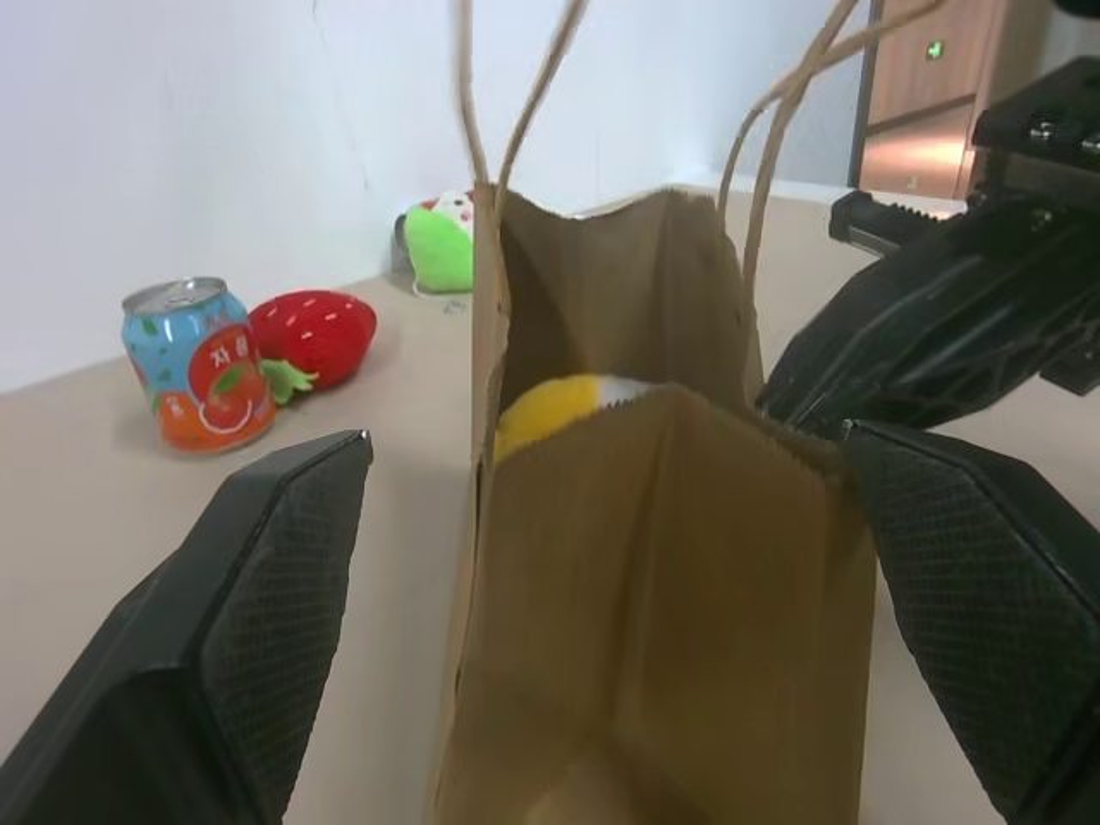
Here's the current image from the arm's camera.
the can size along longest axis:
4.0 in.
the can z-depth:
14.2 in.
